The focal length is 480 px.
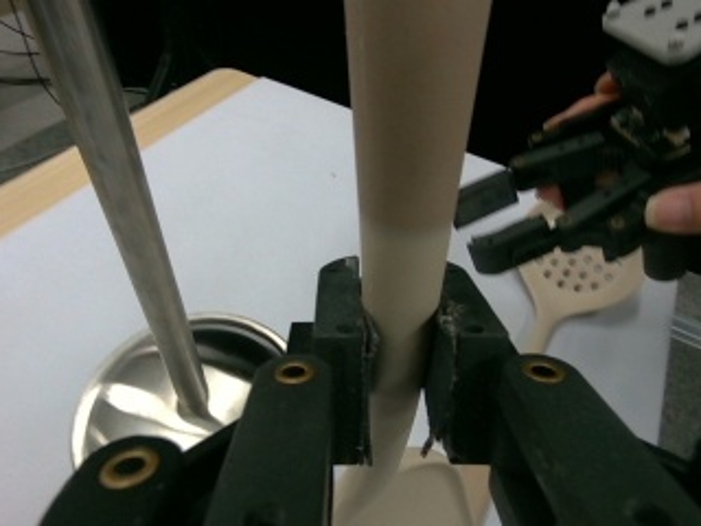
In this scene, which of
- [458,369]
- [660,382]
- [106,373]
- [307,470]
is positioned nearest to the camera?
[307,470]

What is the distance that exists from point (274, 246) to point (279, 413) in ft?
1.166

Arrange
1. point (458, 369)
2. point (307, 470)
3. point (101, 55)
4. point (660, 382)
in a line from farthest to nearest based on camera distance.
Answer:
point (660, 382) > point (101, 55) > point (458, 369) > point (307, 470)

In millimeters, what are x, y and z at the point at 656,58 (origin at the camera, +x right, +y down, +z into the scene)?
(128, -86, 198)

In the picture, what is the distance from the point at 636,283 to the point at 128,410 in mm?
379

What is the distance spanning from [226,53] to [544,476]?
63.62 inches

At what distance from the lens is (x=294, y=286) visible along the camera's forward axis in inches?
15.14

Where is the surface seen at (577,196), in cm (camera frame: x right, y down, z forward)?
(13.0, -3.9, 27.3)

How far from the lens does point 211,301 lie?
36.8 centimetres

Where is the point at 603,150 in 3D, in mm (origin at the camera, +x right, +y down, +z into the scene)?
(135, -60, 253)

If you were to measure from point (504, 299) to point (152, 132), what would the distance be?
0.410 m

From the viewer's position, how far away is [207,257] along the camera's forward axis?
0.396 metres

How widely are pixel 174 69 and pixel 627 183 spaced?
1465 millimetres

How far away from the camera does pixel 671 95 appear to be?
0.202 m

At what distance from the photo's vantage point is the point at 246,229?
0.422m

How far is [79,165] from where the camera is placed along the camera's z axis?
482 mm

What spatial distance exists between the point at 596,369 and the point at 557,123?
0.613 feet

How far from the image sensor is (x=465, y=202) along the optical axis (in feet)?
0.899

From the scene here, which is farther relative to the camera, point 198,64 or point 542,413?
point 198,64

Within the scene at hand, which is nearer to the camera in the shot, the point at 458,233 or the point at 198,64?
the point at 458,233

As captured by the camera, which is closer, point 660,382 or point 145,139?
point 660,382

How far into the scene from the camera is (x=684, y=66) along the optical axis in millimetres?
195

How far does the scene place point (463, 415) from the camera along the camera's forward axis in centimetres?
8.0
